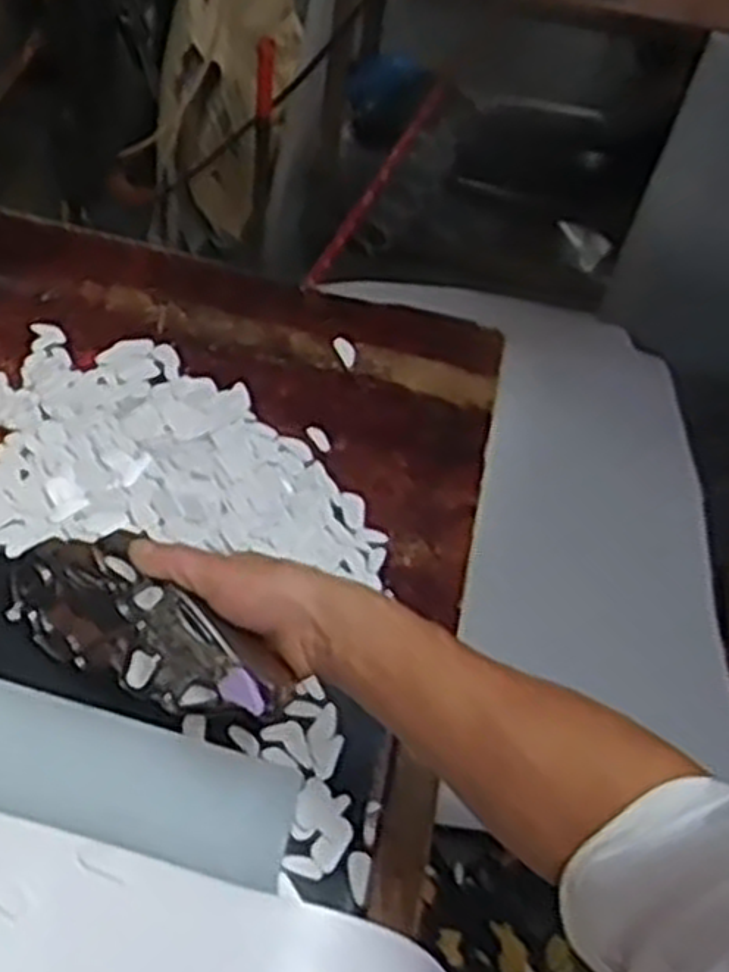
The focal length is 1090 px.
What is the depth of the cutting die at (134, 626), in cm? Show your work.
Endpoints: (41, 545), (256, 720)
True span ≈ 18.6 cm
Apparent span = √((256 − 41)² + (720 − 545)²) = 277 px
Depth = focal length × true span / apparent span = 1090 × 18.6 / 277 = 73.2 cm
